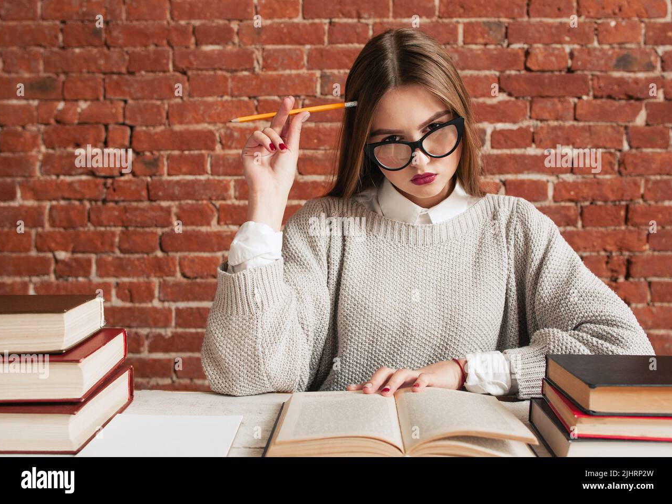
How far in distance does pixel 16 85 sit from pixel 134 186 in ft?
1.68

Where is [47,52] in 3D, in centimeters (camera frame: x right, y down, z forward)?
(-96, -66, 181)

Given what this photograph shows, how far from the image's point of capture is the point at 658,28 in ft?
5.74

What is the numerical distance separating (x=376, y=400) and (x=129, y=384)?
0.39 meters

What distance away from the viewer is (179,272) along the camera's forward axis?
1862 millimetres

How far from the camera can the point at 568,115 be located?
178cm

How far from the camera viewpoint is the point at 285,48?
1793 mm

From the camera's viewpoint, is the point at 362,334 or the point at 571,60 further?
the point at 571,60

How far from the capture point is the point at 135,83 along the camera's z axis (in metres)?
1.82

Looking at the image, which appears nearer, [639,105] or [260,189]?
[260,189]

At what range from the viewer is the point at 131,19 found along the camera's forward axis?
70.7 inches

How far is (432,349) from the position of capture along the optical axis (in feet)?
3.90

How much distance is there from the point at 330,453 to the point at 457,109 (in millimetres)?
798

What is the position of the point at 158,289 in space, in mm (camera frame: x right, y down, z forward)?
(-606, 129, 1866)

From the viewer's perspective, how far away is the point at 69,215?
1.85m

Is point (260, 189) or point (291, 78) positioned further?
point (291, 78)

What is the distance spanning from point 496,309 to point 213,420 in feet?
2.29

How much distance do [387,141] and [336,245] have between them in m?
0.28

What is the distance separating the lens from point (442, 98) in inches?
44.7

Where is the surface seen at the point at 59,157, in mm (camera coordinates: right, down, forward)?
(-929, -318, 1840)

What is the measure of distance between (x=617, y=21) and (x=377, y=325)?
4.36 ft
